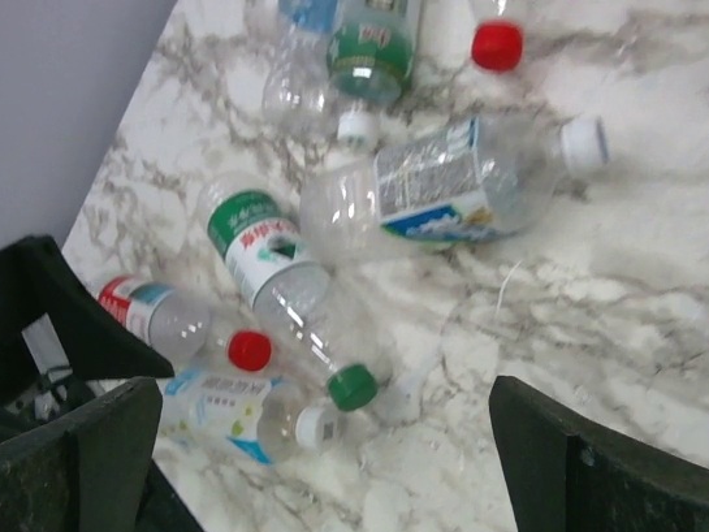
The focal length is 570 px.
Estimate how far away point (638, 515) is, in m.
0.07
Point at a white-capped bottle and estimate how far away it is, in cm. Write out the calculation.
Location: (455, 187)
Endpoints: (436, 132), (472, 240)
Span in the image = √((472 - 436)² + (240 - 132)²) = 114 px
True span ≈ 6.9 cm
Distance = focal length × true span / span in the image = 570 × 6.9 / 114 = 34.5 cm
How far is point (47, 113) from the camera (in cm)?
65.9
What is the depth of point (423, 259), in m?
0.40
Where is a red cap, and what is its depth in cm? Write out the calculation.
Location: (498, 35)
Endpoints: (472, 46), (523, 46)
Span in the image = 523 - 472 = 51 px
True span ≈ 3.1 cm
Distance = focal length × true span / span in the image = 570 × 3.1 / 51 = 34.6 cm
